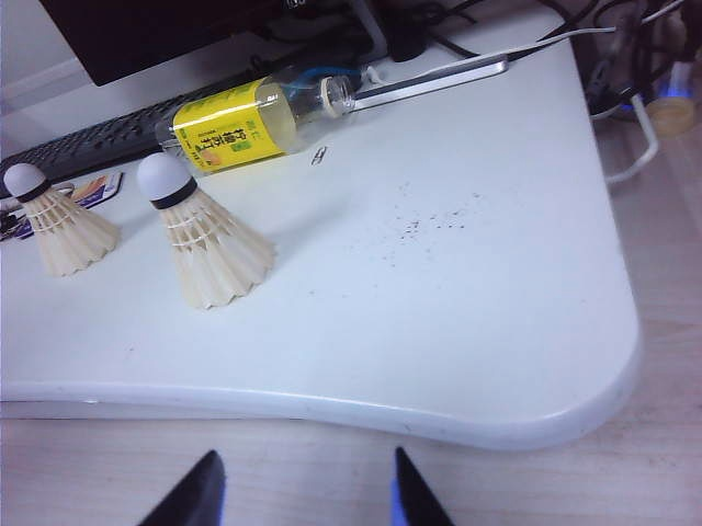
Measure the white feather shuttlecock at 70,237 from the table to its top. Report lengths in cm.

7.9 centimetres.

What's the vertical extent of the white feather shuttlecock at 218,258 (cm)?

8.2 centimetres.

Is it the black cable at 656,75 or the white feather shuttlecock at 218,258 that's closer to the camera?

The white feather shuttlecock.

